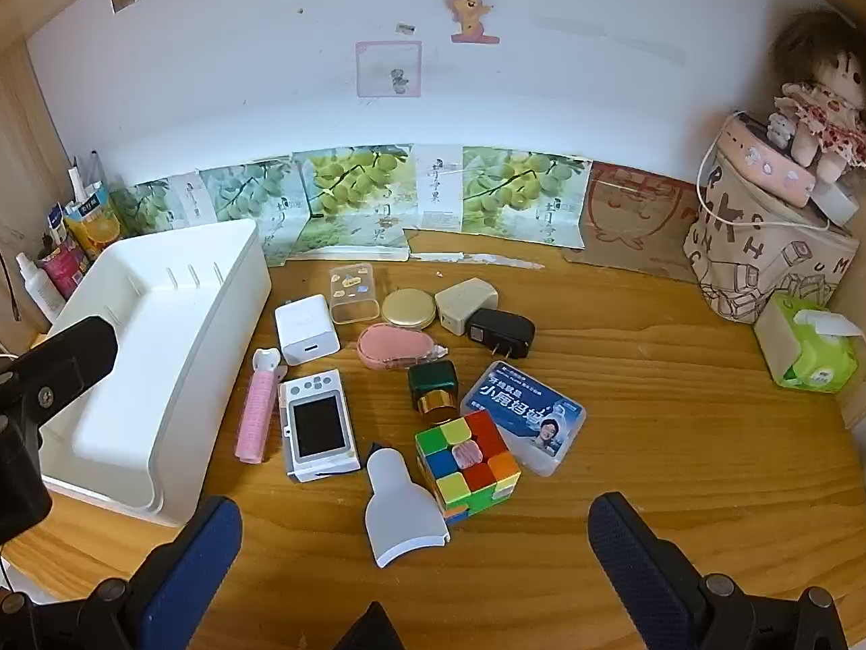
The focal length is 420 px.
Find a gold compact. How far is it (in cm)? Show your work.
Pixel: (411, 310)
Edges: (383, 302), (435, 313)
Size in pixels = √((435 - 383)² + (313 - 302)²) = 53 px
Actual size ≈ 5.4 cm
Distance from the camera = focal length × actual size / size in pixels = 420 × 5.4 / 53 = 42.8 cm
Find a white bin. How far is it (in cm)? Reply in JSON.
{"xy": [183, 298], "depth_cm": 46.4}
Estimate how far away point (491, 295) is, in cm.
39.8
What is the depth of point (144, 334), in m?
0.433
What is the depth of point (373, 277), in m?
0.424
